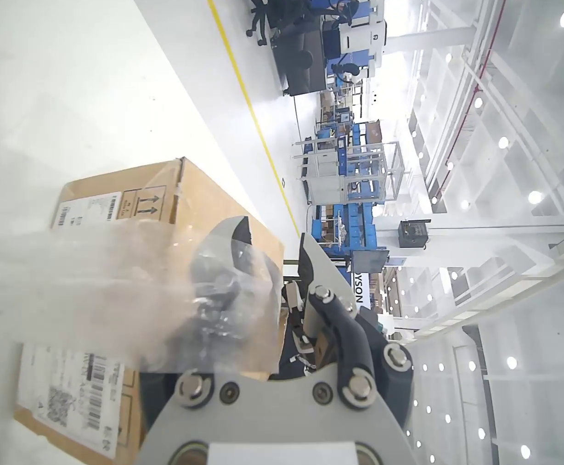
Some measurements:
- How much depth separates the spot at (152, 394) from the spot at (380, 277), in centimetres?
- Approx. 646cm
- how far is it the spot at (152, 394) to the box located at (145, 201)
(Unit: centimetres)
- Approx. 16cm
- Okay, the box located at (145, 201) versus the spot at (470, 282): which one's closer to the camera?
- The box located at (145, 201)
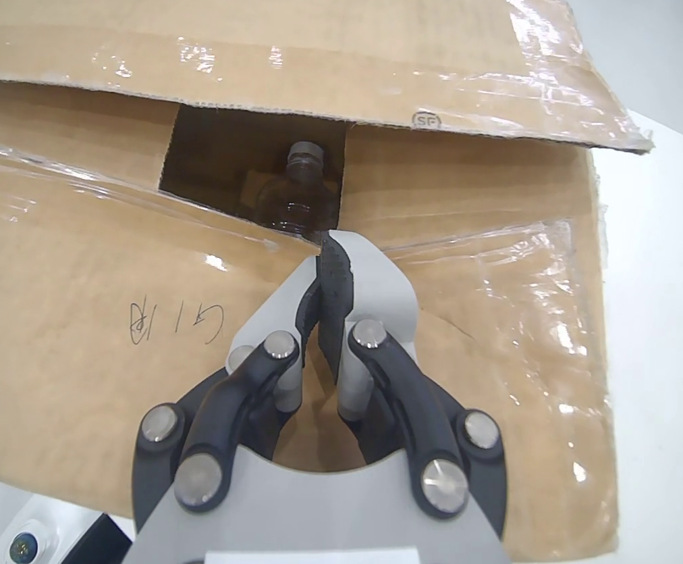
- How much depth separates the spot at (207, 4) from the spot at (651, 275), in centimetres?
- Approx. 13cm
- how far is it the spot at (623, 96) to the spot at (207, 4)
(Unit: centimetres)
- Approx. 151cm
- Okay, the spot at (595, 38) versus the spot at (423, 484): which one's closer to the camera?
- The spot at (423, 484)
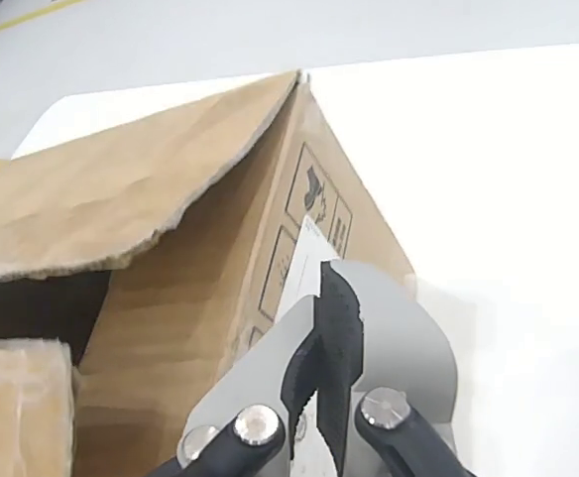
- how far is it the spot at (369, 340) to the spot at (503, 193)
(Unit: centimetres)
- Approx. 25cm
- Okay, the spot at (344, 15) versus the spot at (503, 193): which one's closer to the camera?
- The spot at (503, 193)
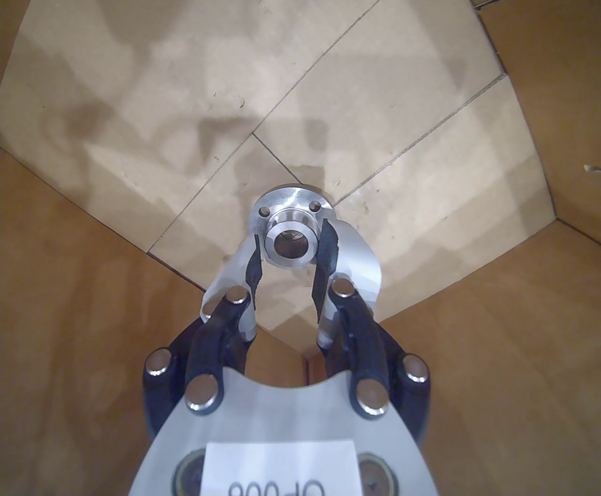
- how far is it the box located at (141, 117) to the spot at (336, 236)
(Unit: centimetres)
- Approx. 12cm
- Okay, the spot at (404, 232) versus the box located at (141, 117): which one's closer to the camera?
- The box located at (141, 117)
